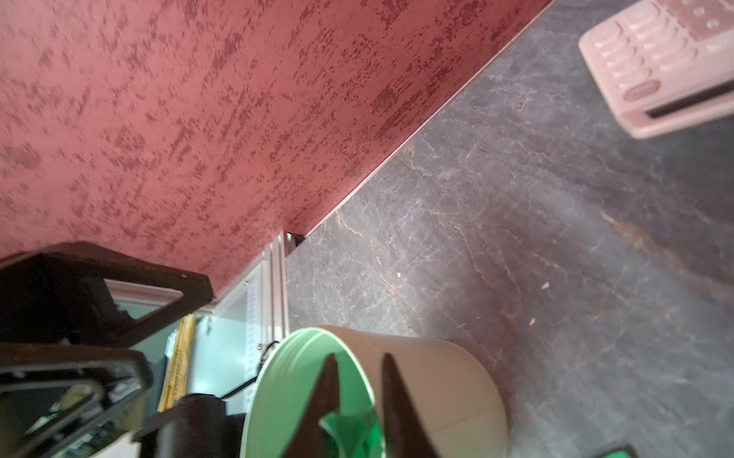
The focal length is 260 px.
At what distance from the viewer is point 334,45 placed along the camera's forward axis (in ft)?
1.027

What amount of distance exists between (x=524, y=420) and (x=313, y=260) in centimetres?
32.1

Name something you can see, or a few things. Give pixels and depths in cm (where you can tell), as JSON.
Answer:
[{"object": "cup", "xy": [437, 380], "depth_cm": 14.9}, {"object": "green straw", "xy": [349, 432]}]

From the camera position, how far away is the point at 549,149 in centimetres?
23.9

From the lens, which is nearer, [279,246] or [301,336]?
[301,336]

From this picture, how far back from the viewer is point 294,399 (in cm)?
17.7

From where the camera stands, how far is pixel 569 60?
0.253m

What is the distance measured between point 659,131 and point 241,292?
627mm

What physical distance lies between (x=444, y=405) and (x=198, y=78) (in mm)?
382

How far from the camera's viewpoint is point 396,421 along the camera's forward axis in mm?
66

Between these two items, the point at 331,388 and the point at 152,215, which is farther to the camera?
the point at 152,215

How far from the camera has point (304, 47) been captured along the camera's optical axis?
0.307m

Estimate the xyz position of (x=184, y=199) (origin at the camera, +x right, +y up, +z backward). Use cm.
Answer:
(-28.7, 3.7, -41.5)

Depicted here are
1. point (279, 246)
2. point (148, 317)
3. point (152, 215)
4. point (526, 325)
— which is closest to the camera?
point (148, 317)

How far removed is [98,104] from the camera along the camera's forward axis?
0.297 meters

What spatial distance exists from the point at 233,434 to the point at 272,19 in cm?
44.1

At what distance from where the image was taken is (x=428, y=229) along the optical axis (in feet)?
0.979

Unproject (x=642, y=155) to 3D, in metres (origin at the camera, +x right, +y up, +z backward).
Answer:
(0.212, 0.048, -0.194)
